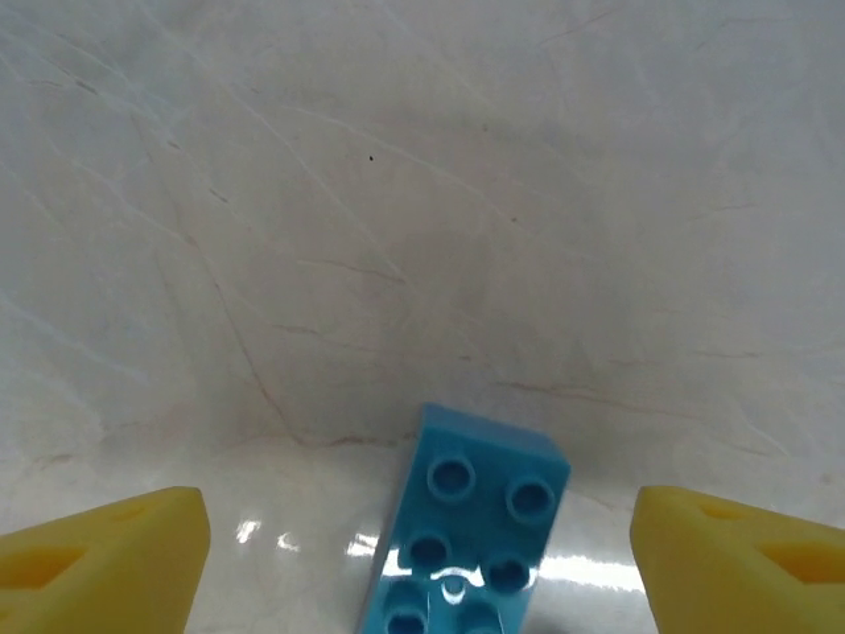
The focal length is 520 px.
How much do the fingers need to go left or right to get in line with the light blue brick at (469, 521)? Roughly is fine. 1 cm to the right to line up with the light blue brick at (469, 521).
